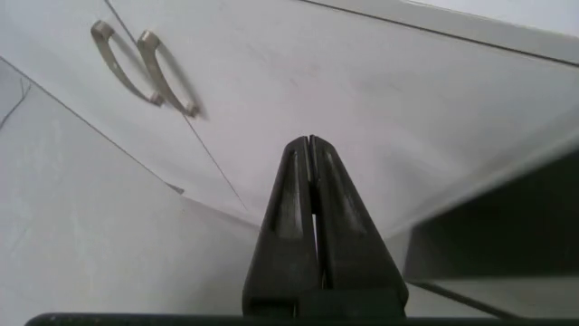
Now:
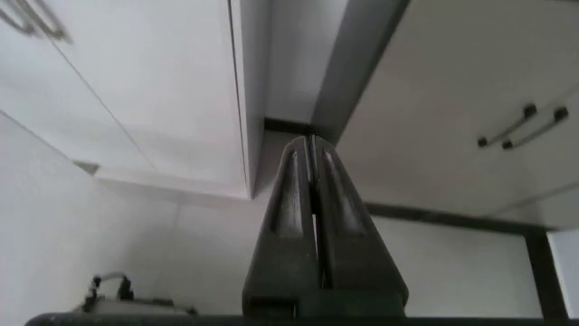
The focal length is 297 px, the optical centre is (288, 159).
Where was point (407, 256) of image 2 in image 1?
out of view
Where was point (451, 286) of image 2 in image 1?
out of view
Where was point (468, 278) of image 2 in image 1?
out of view
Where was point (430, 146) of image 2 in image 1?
out of view
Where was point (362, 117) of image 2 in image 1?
out of view
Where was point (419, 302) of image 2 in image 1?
out of view
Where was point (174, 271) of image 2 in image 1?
out of view
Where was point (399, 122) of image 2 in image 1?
out of view
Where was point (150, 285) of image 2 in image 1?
out of view
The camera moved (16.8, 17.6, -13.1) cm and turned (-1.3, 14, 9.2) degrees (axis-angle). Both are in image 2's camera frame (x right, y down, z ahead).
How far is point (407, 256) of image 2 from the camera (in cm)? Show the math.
In image 1: out of view, so can't triangulate
Depth by eye ~ 107.7 cm
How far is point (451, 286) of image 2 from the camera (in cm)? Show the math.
In image 1: out of view, so can't triangulate
Depth by eye ~ 106.1 cm
